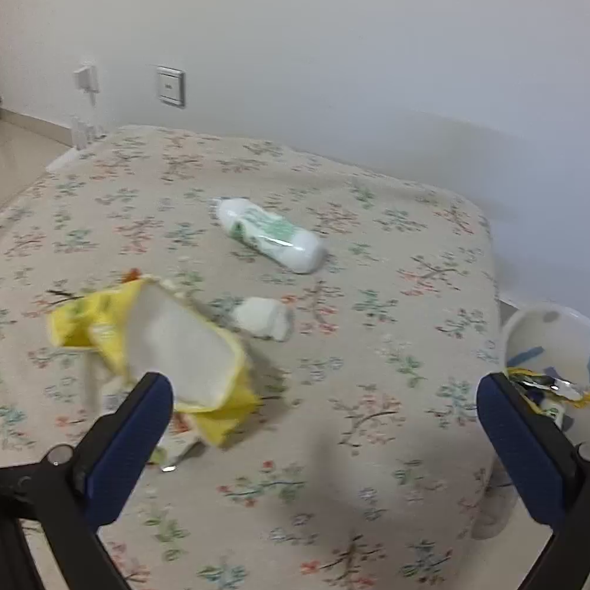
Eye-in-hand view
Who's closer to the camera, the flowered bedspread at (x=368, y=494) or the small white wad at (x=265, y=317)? the flowered bedspread
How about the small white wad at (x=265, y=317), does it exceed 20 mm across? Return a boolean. true
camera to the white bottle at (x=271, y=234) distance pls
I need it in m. 0.319 m
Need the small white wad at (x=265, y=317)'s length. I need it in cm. 4.8 cm
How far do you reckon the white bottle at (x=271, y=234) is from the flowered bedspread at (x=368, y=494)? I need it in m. 0.226 m
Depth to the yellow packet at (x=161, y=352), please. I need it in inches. 7.0 in
